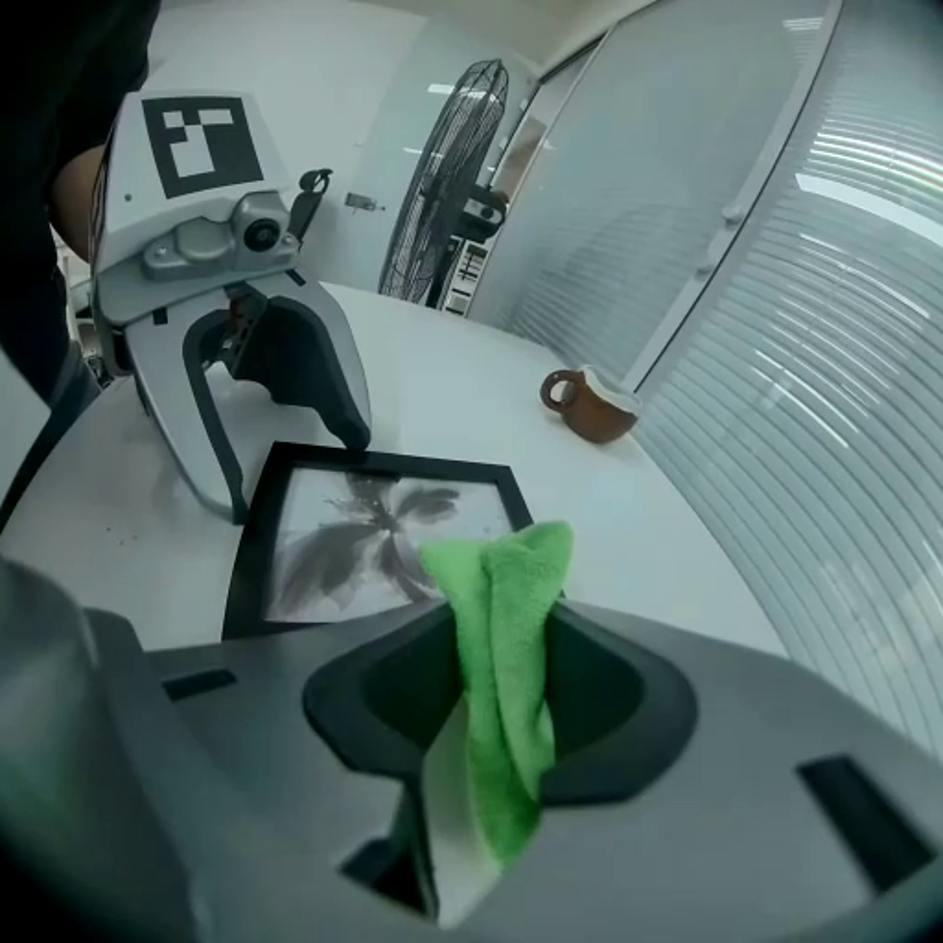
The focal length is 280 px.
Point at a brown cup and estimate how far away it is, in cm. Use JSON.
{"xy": [592, 404], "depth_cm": 30.1}
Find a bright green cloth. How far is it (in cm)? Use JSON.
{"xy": [505, 647], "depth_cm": 8.0}
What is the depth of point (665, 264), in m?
0.39
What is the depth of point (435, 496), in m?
0.16
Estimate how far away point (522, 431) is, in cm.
27.9
